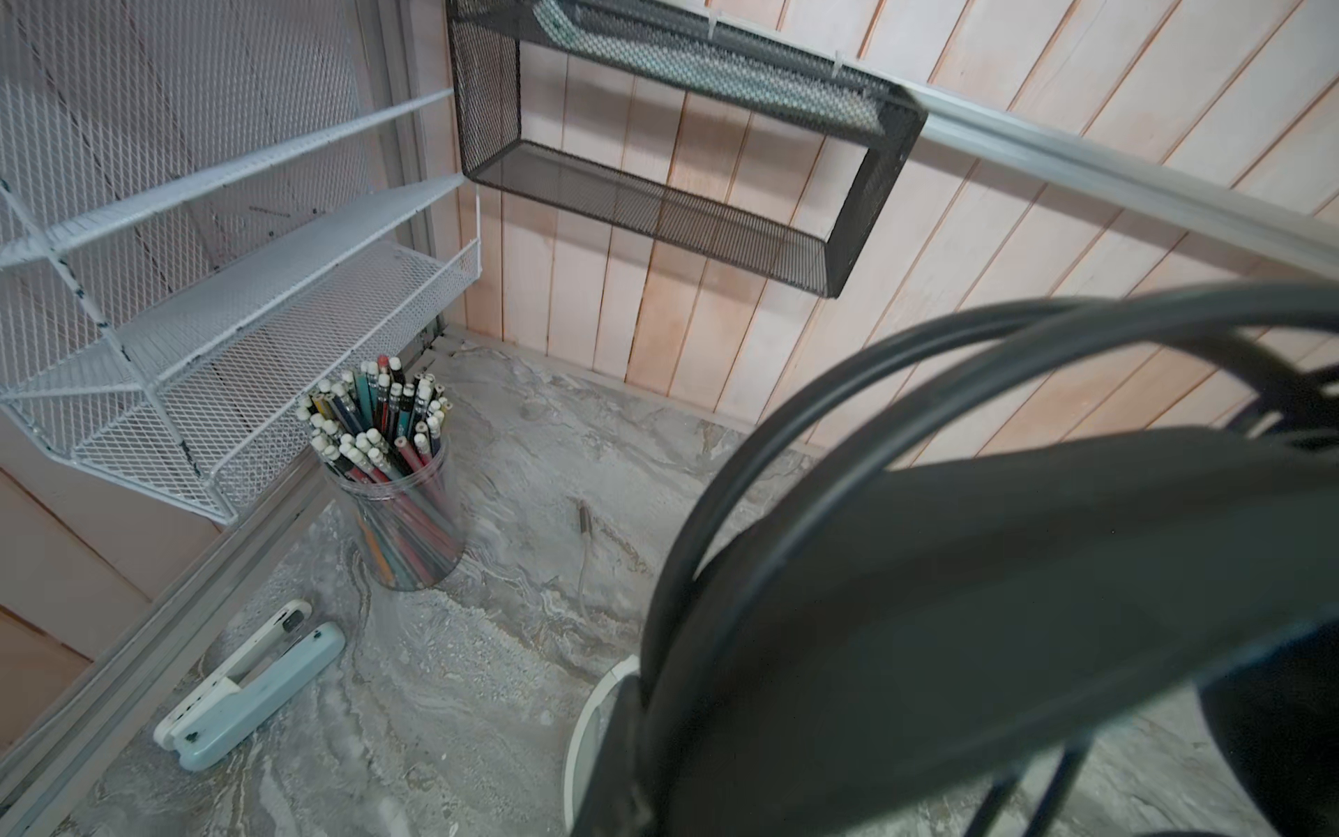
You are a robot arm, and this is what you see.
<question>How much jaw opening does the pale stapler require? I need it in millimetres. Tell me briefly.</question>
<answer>I'd put it at 48 mm.</answer>
